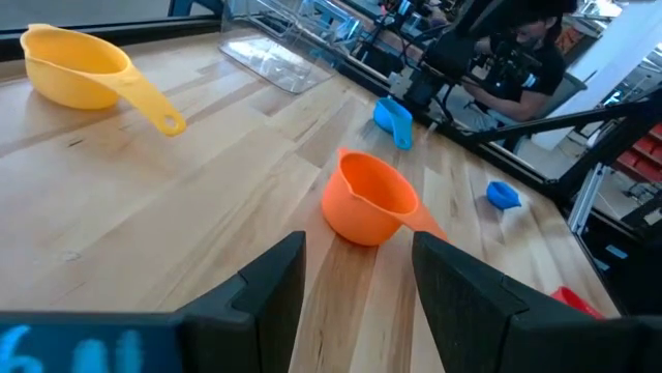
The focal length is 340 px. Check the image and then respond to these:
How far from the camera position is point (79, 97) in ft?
0.887

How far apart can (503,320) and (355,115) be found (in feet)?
1.737

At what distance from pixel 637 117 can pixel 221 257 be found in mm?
754

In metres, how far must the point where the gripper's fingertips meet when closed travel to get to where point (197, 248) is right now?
0.166

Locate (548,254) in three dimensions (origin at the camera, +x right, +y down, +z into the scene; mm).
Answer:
(326, 98, 503)

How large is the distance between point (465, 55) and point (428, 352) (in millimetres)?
555

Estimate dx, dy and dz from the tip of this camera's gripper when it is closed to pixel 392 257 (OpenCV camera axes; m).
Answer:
(0.048, 0.047, 0.218)

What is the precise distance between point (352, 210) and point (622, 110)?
0.627 meters

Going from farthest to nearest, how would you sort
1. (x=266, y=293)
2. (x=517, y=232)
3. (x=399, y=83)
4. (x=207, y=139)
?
(x=399, y=83) → (x=517, y=232) → (x=207, y=139) → (x=266, y=293)

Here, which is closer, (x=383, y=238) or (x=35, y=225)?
(x=35, y=225)

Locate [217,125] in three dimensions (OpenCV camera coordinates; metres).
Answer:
(-0.124, -0.068, 0.359)

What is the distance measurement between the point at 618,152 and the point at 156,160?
789 millimetres

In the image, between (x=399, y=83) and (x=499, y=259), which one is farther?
(x=399, y=83)

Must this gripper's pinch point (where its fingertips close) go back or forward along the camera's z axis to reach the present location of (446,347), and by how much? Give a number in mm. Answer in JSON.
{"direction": "back", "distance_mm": 26}

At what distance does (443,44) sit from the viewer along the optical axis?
630 mm

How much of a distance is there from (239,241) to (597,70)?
5.702 metres

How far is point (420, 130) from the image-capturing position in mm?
673

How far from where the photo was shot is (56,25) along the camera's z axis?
33.1 centimetres

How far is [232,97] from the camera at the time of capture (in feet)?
1.374

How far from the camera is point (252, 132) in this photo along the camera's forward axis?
381mm

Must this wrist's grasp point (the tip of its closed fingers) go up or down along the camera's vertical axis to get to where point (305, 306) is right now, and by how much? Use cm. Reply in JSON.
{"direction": "down", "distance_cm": 6.4}

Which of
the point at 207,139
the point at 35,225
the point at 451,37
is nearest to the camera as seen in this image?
the point at 35,225

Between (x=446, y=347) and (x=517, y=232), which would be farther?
(x=517, y=232)

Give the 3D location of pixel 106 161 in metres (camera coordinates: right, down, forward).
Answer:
(-0.174, -0.022, 0.255)

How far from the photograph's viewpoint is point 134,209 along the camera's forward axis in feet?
0.771

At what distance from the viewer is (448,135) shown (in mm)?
714

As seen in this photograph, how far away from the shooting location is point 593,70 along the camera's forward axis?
4.430 metres
